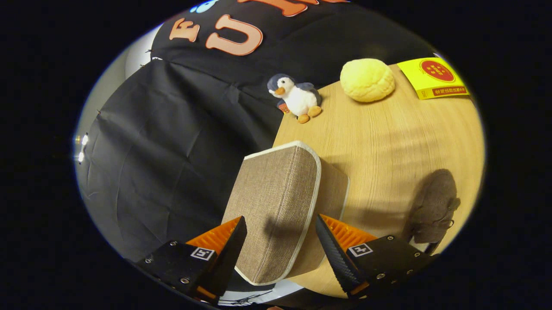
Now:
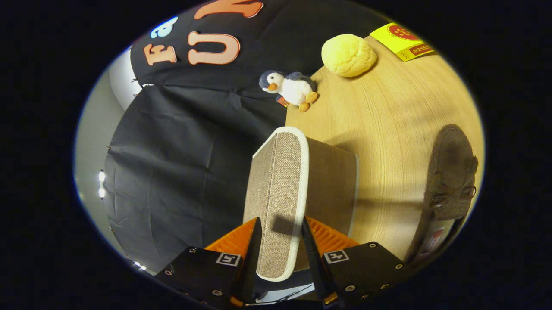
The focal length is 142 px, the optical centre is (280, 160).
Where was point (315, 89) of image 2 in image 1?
[319, 104]
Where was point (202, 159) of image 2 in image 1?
[184, 145]
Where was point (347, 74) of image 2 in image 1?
[360, 99]
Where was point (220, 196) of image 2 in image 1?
[192, 188]
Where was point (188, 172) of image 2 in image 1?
[166, 157]
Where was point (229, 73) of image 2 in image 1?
[237, 66]
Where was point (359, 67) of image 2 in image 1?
[374, 95]
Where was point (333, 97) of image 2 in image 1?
[337, 116]
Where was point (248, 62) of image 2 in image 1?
[261, 59]
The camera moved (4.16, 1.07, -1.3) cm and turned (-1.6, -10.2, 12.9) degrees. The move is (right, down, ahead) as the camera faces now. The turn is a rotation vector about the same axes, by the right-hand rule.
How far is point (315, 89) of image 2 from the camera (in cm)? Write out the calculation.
Same point in image 1: (319, 104)
Lens distortion: too large to triangulate
Depth ≈ 46.2 cm
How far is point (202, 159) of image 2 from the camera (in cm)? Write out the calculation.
Same point in image 1: (184, 145)
Lens distortion: too large to triangulate
Depth ≈ 82.5 cm
